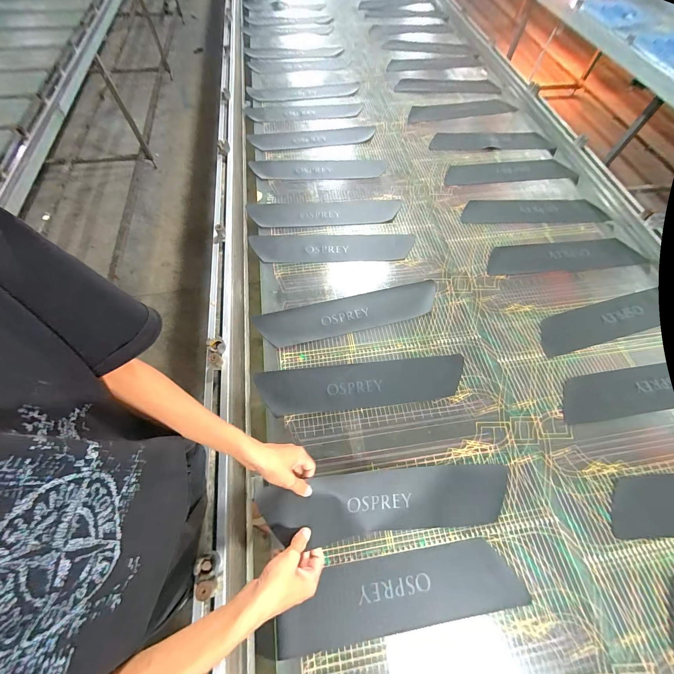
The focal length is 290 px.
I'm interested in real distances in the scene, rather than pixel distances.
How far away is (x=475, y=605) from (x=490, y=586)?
41 mm

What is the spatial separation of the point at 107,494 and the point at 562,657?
712 millimetres

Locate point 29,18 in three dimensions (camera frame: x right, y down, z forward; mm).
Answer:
(-1672, -1732, 1575)

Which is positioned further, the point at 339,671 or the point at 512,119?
the point at 512,119

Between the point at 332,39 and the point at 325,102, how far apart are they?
0.82 m

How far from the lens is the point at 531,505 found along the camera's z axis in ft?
1.85

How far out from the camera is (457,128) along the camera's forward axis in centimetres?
128.0

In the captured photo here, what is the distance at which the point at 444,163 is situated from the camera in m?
1.10

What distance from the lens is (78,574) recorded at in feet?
0.77

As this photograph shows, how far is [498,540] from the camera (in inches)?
21.12

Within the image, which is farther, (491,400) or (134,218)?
(134,218)

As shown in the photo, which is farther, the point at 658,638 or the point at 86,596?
the point at 658,638

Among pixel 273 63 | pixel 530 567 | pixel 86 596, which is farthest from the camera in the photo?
pixel 273 63

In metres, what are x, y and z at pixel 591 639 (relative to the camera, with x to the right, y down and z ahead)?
(0.418, 0.497, 0.477)

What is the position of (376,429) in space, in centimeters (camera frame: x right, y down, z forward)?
(8.4, 19.8, 62.2)

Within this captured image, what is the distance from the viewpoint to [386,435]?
61.6 cm

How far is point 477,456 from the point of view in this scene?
0.60m

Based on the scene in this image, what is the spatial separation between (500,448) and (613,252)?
820mm

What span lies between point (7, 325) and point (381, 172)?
107.2cm

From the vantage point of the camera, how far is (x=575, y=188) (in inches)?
42.43

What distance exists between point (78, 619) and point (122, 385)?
0.23 metres

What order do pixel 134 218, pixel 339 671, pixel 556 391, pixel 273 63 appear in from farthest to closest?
1. pixel 134 218
2. pixel 273 63
3. pixel 556 391
4. pixel 339 671

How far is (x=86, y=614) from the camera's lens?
0.25 m
